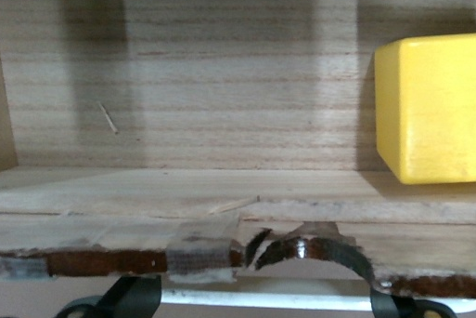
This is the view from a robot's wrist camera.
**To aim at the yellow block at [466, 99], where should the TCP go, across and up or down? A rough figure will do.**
right: 7 cm, up: 8 cm

